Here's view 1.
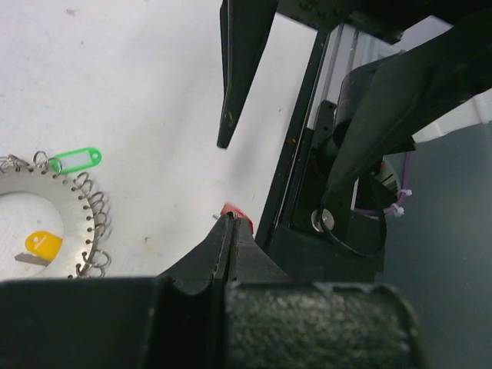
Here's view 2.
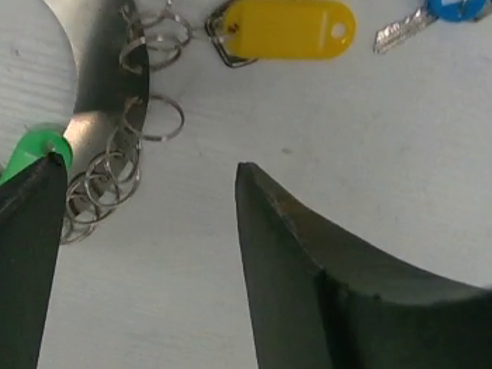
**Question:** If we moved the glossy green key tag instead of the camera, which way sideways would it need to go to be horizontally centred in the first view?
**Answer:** right

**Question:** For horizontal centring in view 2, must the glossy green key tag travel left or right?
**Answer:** right

